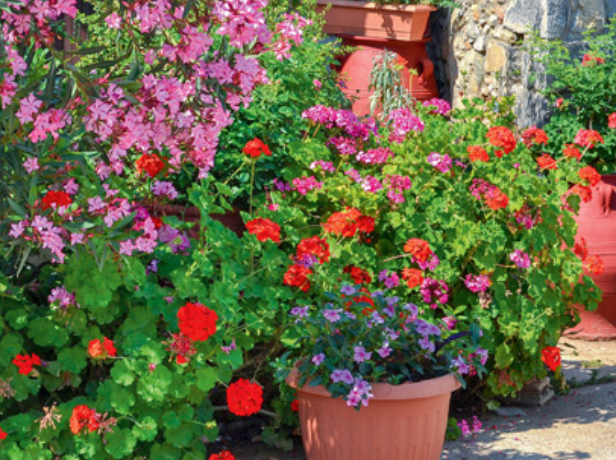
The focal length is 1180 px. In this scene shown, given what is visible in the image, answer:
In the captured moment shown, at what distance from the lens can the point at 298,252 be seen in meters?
4.25

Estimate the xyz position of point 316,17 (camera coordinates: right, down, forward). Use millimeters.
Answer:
(46, -1202, 6611)

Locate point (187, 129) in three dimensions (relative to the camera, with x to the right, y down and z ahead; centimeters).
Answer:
(-35, -29, 338)

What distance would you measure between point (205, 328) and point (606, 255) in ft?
9.69

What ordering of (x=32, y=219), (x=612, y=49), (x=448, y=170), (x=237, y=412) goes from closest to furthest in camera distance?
(x=32, y=219) < (x=237, y=412) < (x=448, y=170) < (x=612, y=49)

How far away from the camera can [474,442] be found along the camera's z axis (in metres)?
4.68

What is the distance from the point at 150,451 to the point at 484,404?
5.73ft

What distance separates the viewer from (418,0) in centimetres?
734

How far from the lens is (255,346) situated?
4.59 metres

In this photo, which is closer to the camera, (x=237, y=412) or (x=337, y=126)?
(x=237, y=412)

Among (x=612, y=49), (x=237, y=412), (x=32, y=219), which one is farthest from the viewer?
(x=612, y=49)

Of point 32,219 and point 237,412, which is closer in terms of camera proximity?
point 32,219

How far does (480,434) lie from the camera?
4766 mm

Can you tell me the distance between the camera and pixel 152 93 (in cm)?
326

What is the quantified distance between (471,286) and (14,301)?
5.74ft

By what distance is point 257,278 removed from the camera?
13.8 ft

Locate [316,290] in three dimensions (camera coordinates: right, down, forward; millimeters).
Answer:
(31, 223, 4359)

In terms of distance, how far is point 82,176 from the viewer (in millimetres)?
3957

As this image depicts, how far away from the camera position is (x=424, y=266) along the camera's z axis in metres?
4.53

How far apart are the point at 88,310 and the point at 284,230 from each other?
0.85m

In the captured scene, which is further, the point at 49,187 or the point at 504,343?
the point at 504,343

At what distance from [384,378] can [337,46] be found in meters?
3.35

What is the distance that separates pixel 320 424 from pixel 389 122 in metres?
1.73
